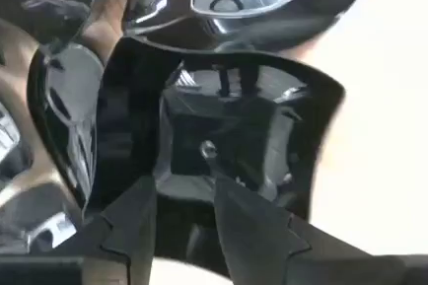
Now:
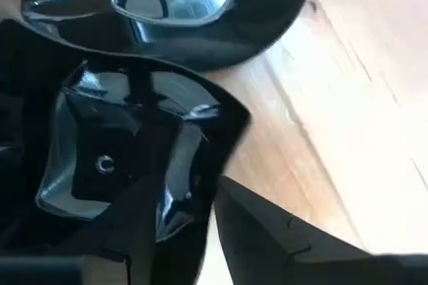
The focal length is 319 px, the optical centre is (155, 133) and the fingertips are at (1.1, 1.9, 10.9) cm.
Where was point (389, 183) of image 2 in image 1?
out of view
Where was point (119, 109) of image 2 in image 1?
[214, 101]
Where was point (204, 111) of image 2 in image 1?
[294, 94]
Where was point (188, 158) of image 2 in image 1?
[284, 138]
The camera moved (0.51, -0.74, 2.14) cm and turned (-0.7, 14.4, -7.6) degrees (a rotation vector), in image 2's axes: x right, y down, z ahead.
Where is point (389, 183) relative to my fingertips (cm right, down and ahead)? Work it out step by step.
Same point in image 1: out of view, so can't triangulate
Depth: about 12.3 cm
Right of the camera = (x - centre x) * depth / focal length = (389 - 155) * 12.3 / 319 = 9.0 cm
Down from the camera = (y - centre y) * depth / focal length = (183 - 133) * 12.3 / 319 = 1.9 cm
From the fingertips = (right, down, depth) - fingertips = (9.0, 1.9, 12.3) - (1.1, 1.9, 10.9) = (7.9, 0.0, 1.4) cm
Between the fingers? no
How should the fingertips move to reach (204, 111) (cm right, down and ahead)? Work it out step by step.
Same point in image 1: (294, 94)
Lens distortion: small
Without the rotation = (294, 94) rotated by (0.7, -14.4, 7.6) degrees = (210, 105)
Parallax in x = 210 - 204 = 6 px, too small to triangulate
Depth: about 13.1 cm
Right of the camera = (x - centre x) * depth / focal length = (204 - 155) * 13.1 / 319 = 2.0 cm
Down from the camera = (y - centre y) * depth / focal length = (111 - 133) * 13.1 / 319 = -0.9 cm
From the fingertips = (right, down, depth) - fingertips = (2.0, -0.9, 13.1) - (1.1, 1.9, 10.9) = (0.9, -2.8, 2.2) cm
Between the fingers? no
